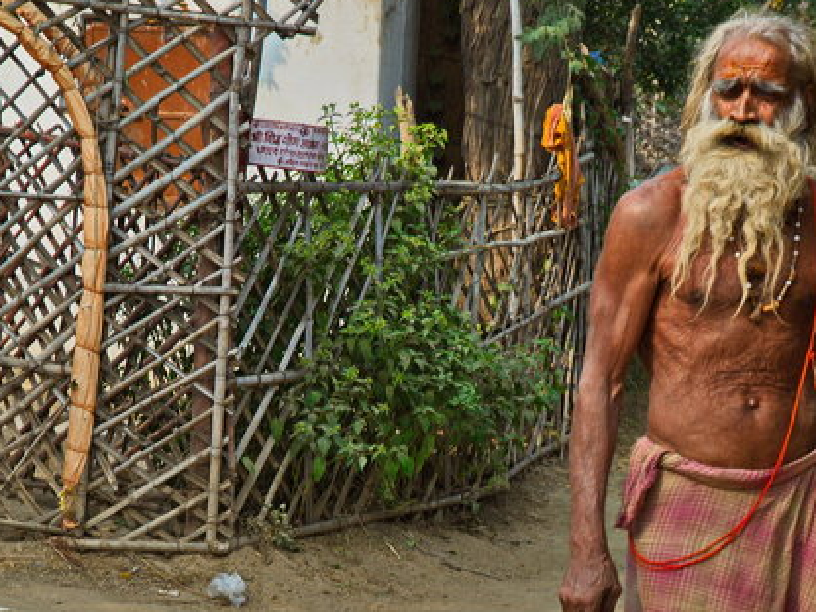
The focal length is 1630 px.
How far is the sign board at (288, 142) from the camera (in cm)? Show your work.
Endpoints: (249, 141), (327, 150)
Real size ≈ 32.5 cm
Size in pixels = √((327 − 249)² + (150 − 141)²) = 79 px
Depth = focal length × real size ÷ size in pixels = 1630 × 32.5 ÷ 79 = 670.6 cm
